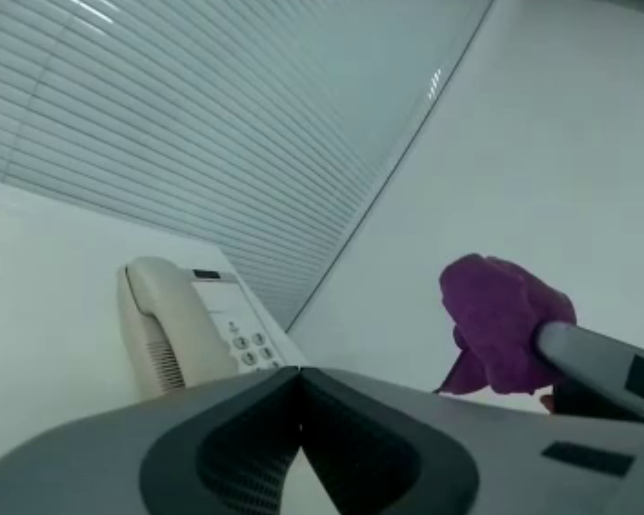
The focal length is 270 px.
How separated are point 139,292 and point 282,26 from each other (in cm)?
54.5

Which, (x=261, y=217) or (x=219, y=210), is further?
(x=261, y=217)

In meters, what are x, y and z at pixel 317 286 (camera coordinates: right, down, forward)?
(-0.017, 0.112, 1.047)

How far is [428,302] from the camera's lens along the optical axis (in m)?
0.93

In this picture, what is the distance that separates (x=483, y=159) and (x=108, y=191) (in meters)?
1.08

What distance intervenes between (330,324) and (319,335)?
0.07 m

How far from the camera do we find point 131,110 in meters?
0.36

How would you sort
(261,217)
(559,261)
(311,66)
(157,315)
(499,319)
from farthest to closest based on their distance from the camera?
(559,261), (261,217), (311,66), (157,315), (499,319)

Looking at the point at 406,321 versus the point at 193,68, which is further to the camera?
the point at 406,321

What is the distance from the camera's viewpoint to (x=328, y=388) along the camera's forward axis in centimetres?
9.5

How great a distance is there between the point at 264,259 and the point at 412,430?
740 millimetres

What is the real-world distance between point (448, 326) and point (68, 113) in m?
1.15

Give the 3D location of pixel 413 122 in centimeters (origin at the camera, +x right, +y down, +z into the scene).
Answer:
(32.5, -46.3, 86.6)

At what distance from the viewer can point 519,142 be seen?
813 mm

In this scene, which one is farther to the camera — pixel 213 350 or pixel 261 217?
pixel 261 217

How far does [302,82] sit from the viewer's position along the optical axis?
1.766 feet

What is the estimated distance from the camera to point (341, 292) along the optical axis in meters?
1.03

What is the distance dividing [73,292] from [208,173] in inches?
13.78

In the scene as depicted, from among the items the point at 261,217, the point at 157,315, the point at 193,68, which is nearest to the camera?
the point at 157,315

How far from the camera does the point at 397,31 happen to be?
0.60m

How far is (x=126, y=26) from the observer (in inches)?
10.99

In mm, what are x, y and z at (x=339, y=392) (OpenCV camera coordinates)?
(6, 47, 92)

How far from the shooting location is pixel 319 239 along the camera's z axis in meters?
0.89
